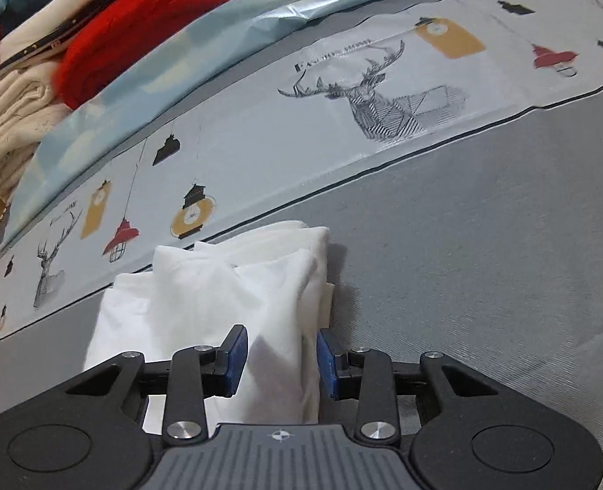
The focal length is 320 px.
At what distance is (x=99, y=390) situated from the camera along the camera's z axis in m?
0.068

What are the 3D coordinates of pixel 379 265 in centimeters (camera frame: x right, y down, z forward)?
(5.9, 1.5, 24.4)

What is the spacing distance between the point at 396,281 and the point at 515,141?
0.175 meters

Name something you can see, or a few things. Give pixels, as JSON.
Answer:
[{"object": "garment", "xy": [206, 306]}]

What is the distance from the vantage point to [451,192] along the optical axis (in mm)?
248

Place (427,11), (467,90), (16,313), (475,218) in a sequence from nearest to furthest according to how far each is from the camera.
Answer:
(475,218) → (467,90) → (427,11) → (16,313)

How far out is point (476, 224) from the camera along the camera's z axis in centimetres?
22.6

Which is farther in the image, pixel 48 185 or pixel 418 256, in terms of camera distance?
pixel 48 185

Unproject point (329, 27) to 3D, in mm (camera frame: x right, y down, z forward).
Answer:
(54, -381, 489)

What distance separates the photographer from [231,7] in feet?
1.970

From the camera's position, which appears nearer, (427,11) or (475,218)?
(475,218)

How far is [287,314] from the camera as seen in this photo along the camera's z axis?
16.2 cm

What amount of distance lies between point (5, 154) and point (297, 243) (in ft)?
3.738

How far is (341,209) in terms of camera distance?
0.284 metres

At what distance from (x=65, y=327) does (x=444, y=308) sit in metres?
0.473

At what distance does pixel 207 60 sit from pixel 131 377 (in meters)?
0.661

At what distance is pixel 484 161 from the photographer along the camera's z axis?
24.8 cm

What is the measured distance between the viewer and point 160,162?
0.473 meters
